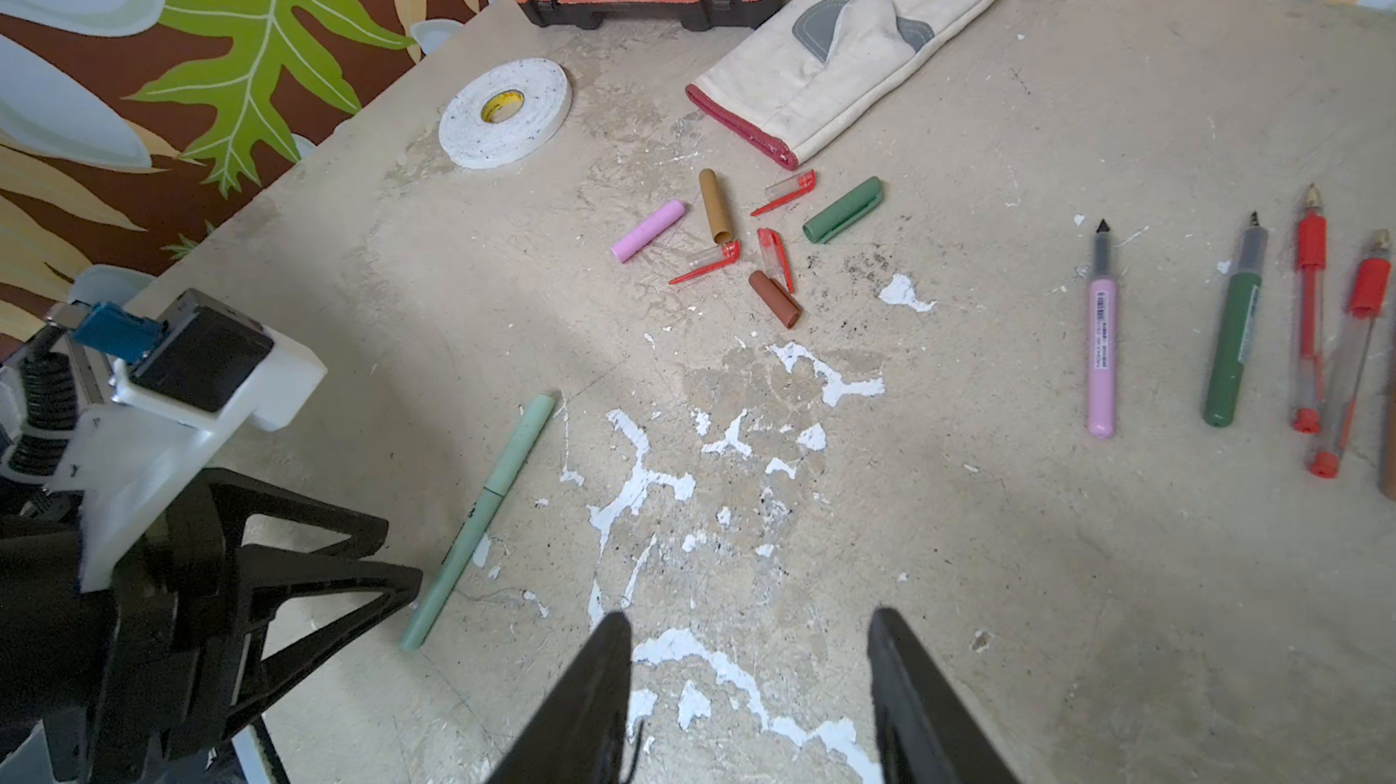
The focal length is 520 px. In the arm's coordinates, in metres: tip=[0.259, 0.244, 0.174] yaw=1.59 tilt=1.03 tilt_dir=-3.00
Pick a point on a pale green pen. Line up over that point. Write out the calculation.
Pale green pen: at (536, 415)
Going straight down, the gripper lands at: (818, 674)
Offset right in the image ≈ -0.156 m
Offset up in the image ≈ 0.121 m
Image right, in the arm's axes = (cos(yaw), sin(yaw)) = (cos(1.59), sin(1.59)) = (-0.019, 1.000)
Image up, in the arm's axes = (-sin(yaw), cos(yaw)) = (-1.000, -0.019)
Move = offset right × image right + offset up × image up = -0.156 × (-0.019, 1.000) + 0.121 × (-1.000, -0.019) = (-0.118, -0.158) m
Goal = tip + move = (0.259, 0.244) + (-0.118, -0.158) = (0.141, 0.086) m
Distance to move = √((-0.118)² + (-0.158)²) = 0.197 m
Lined up before the move (within 0.02 m)? 0.197 ≥ 0.02, so no
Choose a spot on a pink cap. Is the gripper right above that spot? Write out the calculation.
Pink cap: at (670, 212)
Going straight down, the gripper lands at: (818, 674)
Offset right in the image ≈ -0.083 m
Offset up in the image ≈ 0.257 m
Image right, in the arm's axes = (cos(yaw), sin(yaw)) = (cos(1.59), sin(1.59)) = (-0.019, 1.000)
Image up, in the arm's axes = (-sin(yaw), cos(yaw)) = (-1.000, -0.019)
Move = offset right × image right + offset up × image up = -0.083 × (-0.019, 1.000) + 0.257 × (-1.000, -0.019) = (-0.255, -0.088) m
Goal = tip + move = (0.259, 0.244) + (-0.255, -0.088) = (0.004, 0.156) m
Distance to move = √((-0.255)² + (-0.088)²) = 0.270 m
Lined up (within 0.02 m)? 0.270 ≥ 0.02, so no
